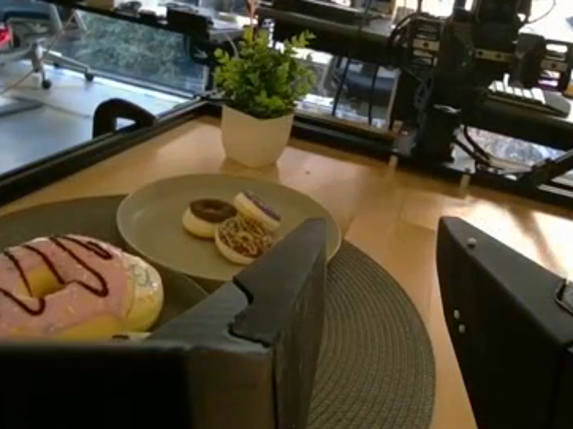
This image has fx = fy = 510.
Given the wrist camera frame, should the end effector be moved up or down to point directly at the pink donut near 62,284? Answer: Down.
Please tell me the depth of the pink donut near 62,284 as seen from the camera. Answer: 25.7 cm.
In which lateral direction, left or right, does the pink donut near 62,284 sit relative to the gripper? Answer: Left.
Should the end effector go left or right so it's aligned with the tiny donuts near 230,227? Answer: Left.
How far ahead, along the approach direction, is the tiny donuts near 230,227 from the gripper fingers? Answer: 29.4 cm.
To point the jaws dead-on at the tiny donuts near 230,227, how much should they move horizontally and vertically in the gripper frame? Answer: Left 10.4 cm / down 15.2 cm.
